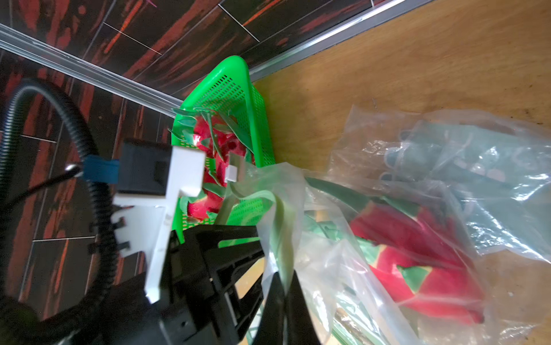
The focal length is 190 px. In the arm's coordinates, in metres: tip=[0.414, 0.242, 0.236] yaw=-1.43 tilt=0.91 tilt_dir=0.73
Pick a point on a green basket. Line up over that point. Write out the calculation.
Green basket: at (226, 92)
Going straight down, the gripper lands at: (373, 245)
Offset right in the image: about -0.270 m
Offset up in the image: about 0.304 m
Image right, in the arm's axes = (cos(yaw), sin(yaw)) = (cos(-1.43), sin(-1.43)) = (0.140, -0.990)
Image up, in the arm's axes = (-sin(yaw), cos(yaw)) = (0.990, 0.140)
Move = offset right * image right + offset up * image up = -0.270 * (0.140, -0.990) + 0.304 * (0.990, 0.140) = (0.263, 0.310) m
Target = tip + move = (0.414, 0.242) + (0.263, 0.310) = (0.677, 0.552) m
Distance to move = sqrt(0.263^2 + 0.310^2) = 0.407 m
Already lined up (within 0.02 m)? 0.407 >= 0.02, so no
